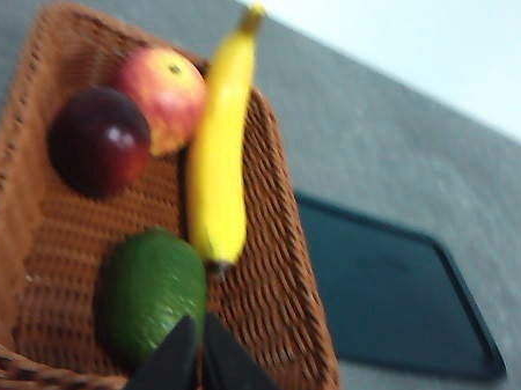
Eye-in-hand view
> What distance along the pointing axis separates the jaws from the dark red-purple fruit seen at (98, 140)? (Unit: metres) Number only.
0.198
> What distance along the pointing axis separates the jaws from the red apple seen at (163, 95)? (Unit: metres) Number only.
0.248
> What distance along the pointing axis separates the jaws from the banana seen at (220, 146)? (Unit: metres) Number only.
0.263
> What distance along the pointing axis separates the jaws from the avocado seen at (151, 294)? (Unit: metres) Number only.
0.126
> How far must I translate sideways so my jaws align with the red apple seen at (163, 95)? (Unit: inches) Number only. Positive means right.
-1.0
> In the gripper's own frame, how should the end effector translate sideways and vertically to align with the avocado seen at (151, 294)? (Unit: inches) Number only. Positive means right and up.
-1.0, -2.5
